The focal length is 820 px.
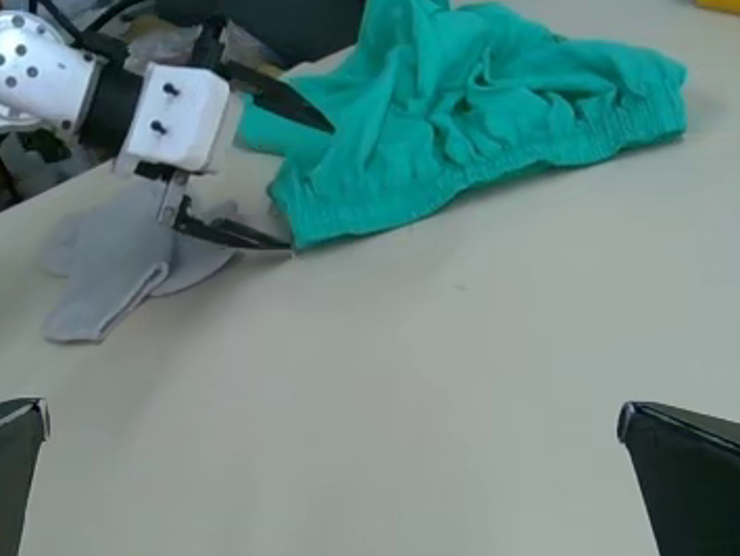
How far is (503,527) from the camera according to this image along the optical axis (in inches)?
10.82

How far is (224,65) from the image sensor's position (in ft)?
1.346

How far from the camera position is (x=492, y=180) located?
1.555ft

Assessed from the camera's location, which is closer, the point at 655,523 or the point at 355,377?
the point at 655,523

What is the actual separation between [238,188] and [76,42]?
0.181 meters

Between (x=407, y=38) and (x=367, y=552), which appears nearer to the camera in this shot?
(x=367, y=552)

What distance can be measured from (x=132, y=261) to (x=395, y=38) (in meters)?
0.234

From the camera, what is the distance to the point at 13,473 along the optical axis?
0.279 ft

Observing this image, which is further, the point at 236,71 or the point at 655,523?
the point at 236,71

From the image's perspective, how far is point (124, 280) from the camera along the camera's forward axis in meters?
0.498

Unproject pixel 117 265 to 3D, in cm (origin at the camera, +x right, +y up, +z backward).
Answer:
(-16.3, 0.8, -51.6)

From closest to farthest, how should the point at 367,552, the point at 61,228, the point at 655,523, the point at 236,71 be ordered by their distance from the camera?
the point at 655,523 → the point at 367,552 → the point at 236,71 → the point at 61,228

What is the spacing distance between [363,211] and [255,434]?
162mm

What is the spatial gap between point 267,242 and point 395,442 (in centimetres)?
18.1

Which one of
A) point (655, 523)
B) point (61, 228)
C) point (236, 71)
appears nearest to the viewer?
point (655, 523)

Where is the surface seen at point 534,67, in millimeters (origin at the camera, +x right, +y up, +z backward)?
(102, 132, -538)

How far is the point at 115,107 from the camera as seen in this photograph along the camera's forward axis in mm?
401

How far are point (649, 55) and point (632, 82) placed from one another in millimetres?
26

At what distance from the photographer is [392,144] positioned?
48.6 cm

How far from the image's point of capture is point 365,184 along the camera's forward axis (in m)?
0.470

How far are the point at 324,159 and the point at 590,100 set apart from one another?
0.158 meters

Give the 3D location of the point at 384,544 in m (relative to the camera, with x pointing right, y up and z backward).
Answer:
(0.005, -0.094, -0.284)

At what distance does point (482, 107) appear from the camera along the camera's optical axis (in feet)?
1.666
